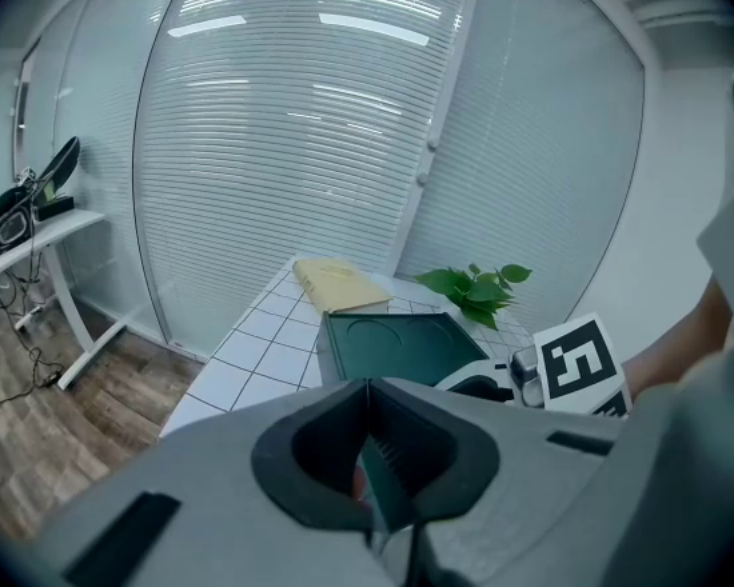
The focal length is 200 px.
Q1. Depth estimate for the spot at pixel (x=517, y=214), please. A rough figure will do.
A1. about 60 centimetres

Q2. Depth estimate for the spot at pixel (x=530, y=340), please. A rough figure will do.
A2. about 54 centimetres

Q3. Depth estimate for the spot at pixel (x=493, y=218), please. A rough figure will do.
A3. about 61 centimetres

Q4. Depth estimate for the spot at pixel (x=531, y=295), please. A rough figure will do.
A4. about 77 centimetres

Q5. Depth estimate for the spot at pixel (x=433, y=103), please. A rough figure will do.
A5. about 43 centimetres

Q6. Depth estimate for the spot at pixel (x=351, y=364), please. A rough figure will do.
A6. about 24 centimetres

